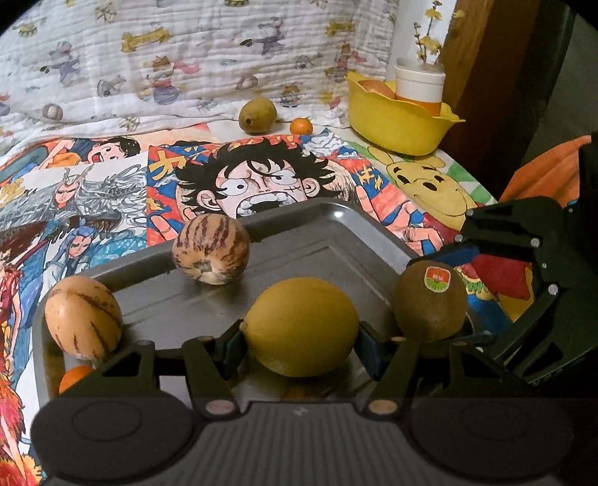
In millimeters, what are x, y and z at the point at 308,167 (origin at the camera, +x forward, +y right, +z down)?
(326, 8, -112)

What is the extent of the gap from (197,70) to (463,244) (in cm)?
39.8

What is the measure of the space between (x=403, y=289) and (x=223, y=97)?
0.381 meters

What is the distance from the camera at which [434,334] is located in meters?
0.156

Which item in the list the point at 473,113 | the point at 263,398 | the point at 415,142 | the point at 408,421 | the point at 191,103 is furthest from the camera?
the point at 473,113

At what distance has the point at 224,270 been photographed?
0.562ft

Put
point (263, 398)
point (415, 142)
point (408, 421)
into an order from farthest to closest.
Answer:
1. point (415, 142)
2. point (263, 398)
3. point (408, 421)

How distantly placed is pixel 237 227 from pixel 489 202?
41.1 cm

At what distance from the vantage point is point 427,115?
0.328m

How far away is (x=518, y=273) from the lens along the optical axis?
0.882 feet

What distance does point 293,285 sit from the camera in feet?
0.462

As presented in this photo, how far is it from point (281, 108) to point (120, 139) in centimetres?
26.7

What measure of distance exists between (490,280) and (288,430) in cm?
27.6

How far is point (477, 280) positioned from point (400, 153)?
0.981 ft

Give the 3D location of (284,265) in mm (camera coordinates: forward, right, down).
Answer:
(217, -14, 4)

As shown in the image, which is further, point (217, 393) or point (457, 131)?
point (457, 131)

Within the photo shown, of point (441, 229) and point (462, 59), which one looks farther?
point (462, 59)

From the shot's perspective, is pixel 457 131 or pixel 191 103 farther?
pixel 457 131

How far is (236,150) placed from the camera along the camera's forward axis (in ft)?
1.055

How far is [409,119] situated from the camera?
13.59 inches

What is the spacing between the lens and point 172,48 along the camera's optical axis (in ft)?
0.872

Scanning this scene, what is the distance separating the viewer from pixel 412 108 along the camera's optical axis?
1.062 feet

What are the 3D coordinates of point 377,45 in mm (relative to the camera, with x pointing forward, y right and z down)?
(392, 143, -405)
